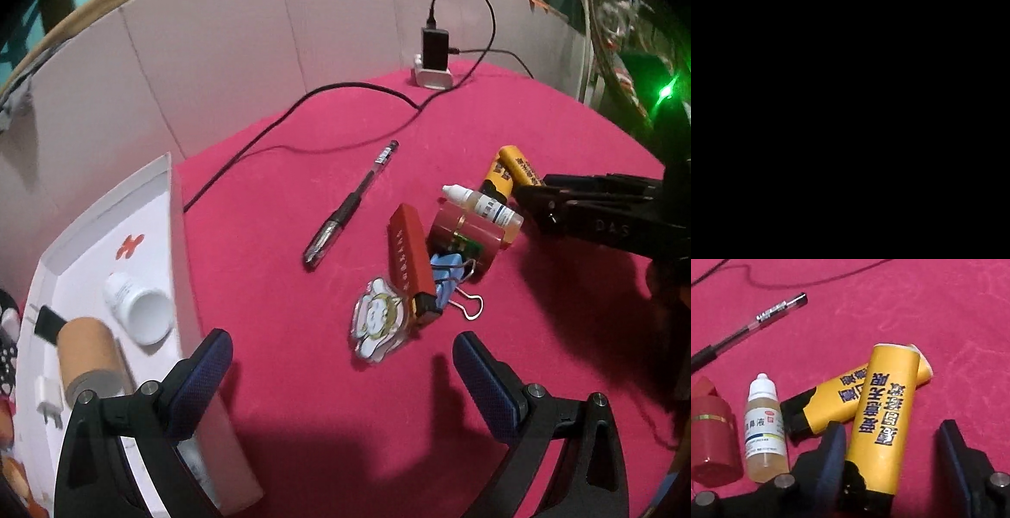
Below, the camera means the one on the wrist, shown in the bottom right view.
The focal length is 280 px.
The distance between the lens and the surface at [968, 427] is twelve centimetres.
The distance between the lens and the surface at [714, 293] is twenty-five centimetres.
The distance between the lens and the surface at [919, 421] is thirteen centimetres.
The distance between the lens and the surface at [935, 446] is twelve centimetres.
